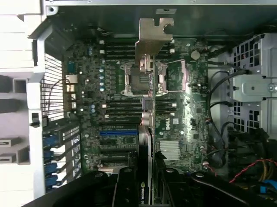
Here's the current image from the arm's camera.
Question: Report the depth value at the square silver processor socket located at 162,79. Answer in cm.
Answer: 36.7 centimetres

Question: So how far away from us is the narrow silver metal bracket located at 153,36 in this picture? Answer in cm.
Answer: 11.9 centimetres

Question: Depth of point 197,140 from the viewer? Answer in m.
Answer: 0.382 metres

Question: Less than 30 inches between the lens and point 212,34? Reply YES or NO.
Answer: YES

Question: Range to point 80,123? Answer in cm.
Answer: 37.3 centimetres

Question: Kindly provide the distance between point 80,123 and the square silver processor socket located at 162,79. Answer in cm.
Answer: 20.2 centimetres

